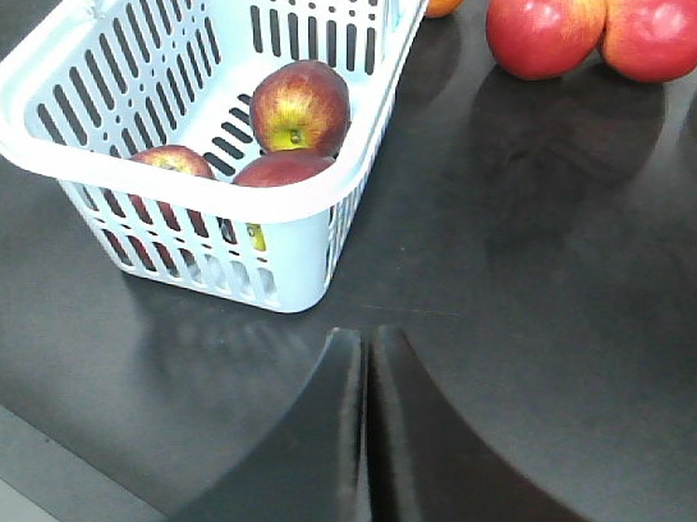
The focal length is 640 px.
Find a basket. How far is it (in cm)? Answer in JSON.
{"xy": [31, 150], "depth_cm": 30.0}
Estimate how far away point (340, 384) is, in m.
0.10
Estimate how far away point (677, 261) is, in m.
0.45
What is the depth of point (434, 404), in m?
0.09
